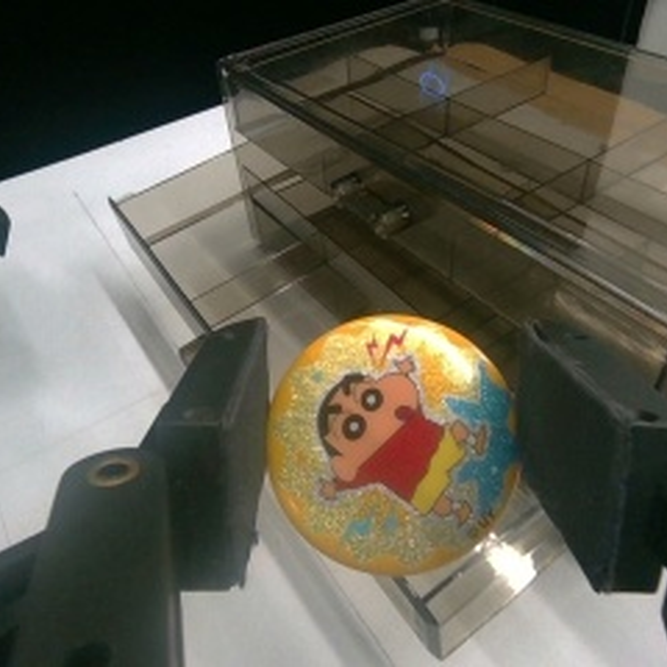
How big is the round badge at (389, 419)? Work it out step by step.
Real span ≈ 3.7 cm
Opposite edges: (378, 317), (406, 574)
Apparent span = sqrt((406 - 378)^2 + (574 - 317)^2) = 259 px
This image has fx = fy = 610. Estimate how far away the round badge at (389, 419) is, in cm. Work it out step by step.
Depth = focal length * real span / apparent span = 610 * 3.7 / 259 = 8.7 cm
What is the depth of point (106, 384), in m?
0.277
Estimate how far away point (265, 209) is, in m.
0.295
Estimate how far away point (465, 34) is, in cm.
30.0
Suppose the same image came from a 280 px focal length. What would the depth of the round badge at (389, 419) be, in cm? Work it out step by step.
Depth = focal length * real span / apparent span = 280 * 3.7 / 259 = 4.0 cm
